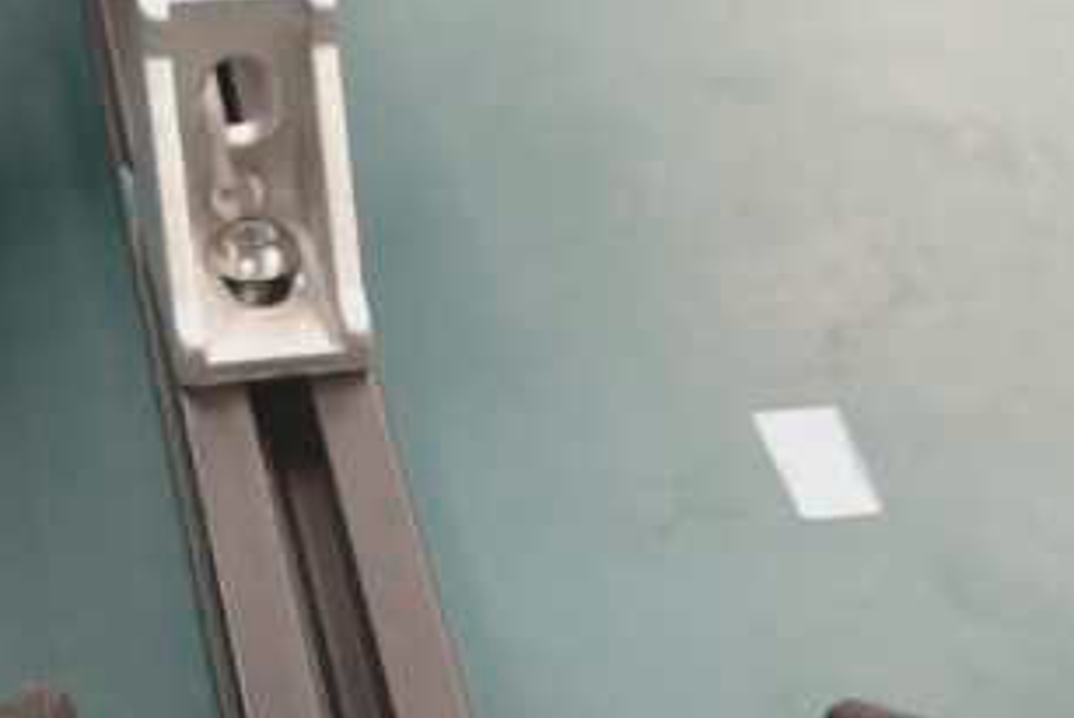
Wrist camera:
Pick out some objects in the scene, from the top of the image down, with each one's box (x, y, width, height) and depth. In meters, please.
metal screw: [206, 217, 95, 91], 0.216 m
white paper piece: [756, 406, 126, 116], 0.266 m

